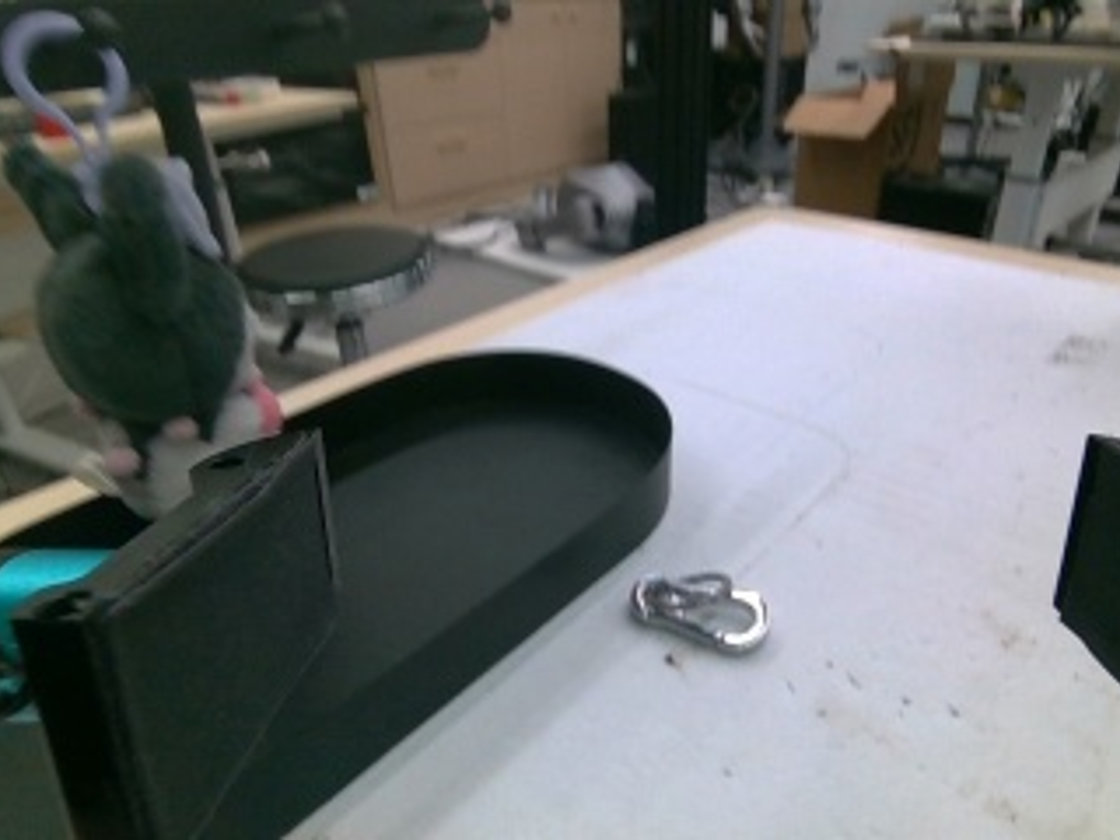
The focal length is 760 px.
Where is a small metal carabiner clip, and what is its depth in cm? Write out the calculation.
Position in the image: (701, 614)
Edge pixels: (639, 583), (767, 629)
Size in pixels = √((767 - 639)² + (629 - 583)²) = 136 px
True size ≈ 4.7 cm
Distance = focal length × true size / size in pixels = 760 × 4.7 / 136 = 26.3 cm
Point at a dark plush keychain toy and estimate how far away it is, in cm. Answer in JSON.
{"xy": [141, 323], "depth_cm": 22.2}
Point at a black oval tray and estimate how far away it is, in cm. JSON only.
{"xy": [456, 491], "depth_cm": 33.4}
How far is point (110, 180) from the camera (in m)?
0.203
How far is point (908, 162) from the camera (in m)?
2.338
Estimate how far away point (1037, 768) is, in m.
0.215
